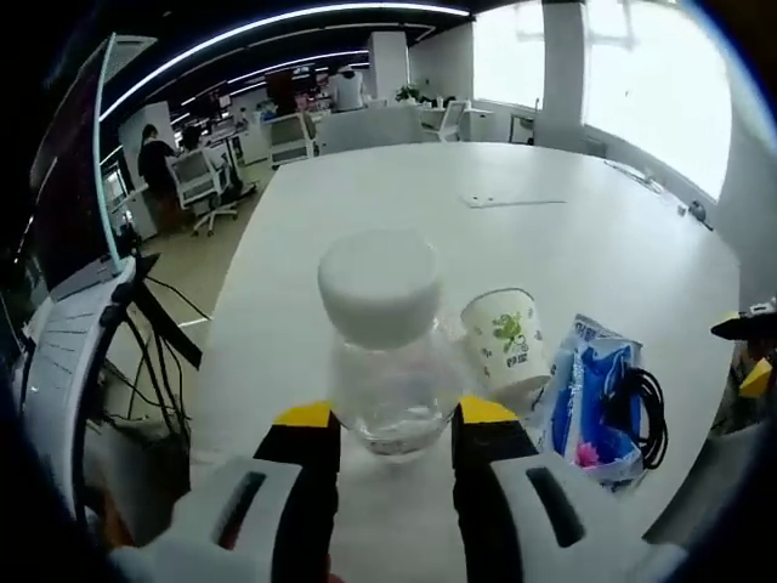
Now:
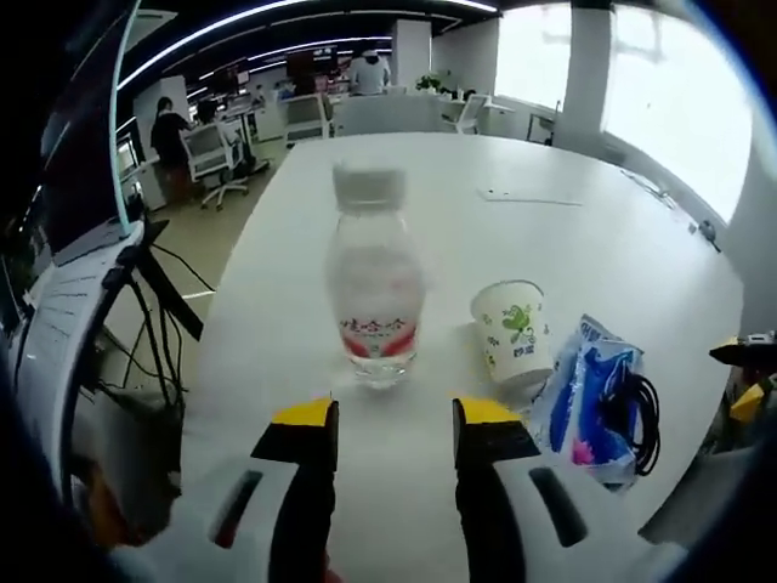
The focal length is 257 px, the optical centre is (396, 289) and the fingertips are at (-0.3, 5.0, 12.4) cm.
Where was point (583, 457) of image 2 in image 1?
[588, 458]
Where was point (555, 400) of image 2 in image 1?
[554, 403]
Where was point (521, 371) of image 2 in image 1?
[516, 380]
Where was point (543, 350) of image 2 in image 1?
[536, 357]
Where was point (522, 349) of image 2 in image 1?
[515, 358]
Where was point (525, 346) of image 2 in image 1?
[517, 355]
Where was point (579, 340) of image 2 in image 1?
[575, 341]
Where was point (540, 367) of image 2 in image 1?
[535, 375]
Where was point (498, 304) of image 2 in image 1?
[488, 314]
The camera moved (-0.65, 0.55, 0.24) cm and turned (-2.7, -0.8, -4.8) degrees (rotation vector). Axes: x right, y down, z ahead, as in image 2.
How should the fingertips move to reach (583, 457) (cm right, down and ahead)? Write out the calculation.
Match in image 1: (588, 458)
Lens distortion: too large to triangulate
Depth ≈ 12.9 cm
Right of the camera ≈ 14.9 cm
Down from the camera ≈ 13.3 cm
Offset = (right, down, depth) − fingertips = (14.9, 13.3, 12.9) − (-0.3, 5.0, 12.4) = (15.2, 8.3, 0.5) cm
If I closed now, would that point be between the fingertips? no
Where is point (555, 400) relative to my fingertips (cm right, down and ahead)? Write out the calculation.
Match in image 1: (554, 403)
Lens distortion: too large to triangulate
Depth ≈ 17.6 cm
Right of the camera ≈ 13.8 cm
Down from the camera ≈ 9.6 cm
Offset = (right, down, depth) − fingertips = (13.8, 9.6, 17.6) − (-0.3, 5.0, 12.4) = (14.1, 4.6, 5.2) cm
If I closed now, would that point be between the fingertips? no
